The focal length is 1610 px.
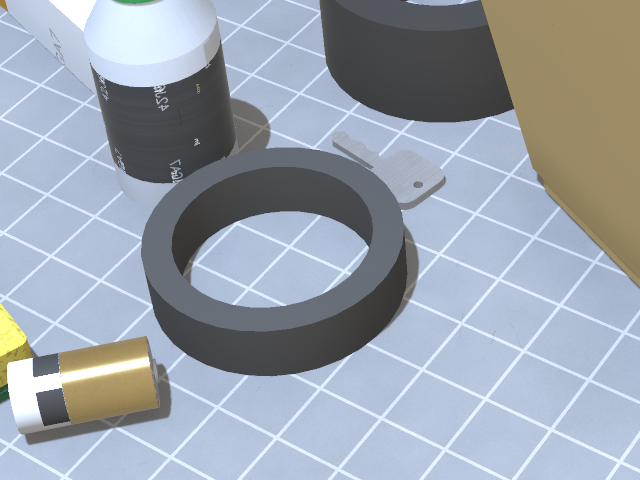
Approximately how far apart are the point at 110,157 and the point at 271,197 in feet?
0.27

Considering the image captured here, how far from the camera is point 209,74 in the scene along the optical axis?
2.029 ft

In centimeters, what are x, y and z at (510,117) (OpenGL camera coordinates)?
(8.0, 5.2, -67.6)

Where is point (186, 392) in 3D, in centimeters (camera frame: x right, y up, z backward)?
(-4.8, -5.5, -58.1)

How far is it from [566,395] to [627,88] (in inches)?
5.04

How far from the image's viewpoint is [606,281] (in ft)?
1.98

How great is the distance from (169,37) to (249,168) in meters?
0.06

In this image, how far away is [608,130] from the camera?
0.53m

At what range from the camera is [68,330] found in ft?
2.00

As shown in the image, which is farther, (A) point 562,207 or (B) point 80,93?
(B) point 80,93

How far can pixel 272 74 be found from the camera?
711 millimetres

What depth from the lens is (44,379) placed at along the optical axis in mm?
558

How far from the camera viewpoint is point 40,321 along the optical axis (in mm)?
614

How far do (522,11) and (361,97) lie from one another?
0.16m

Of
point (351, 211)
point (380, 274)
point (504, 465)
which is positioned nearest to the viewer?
point (504, 465)

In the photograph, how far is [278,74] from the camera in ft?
2.33

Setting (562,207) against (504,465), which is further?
(562,207)
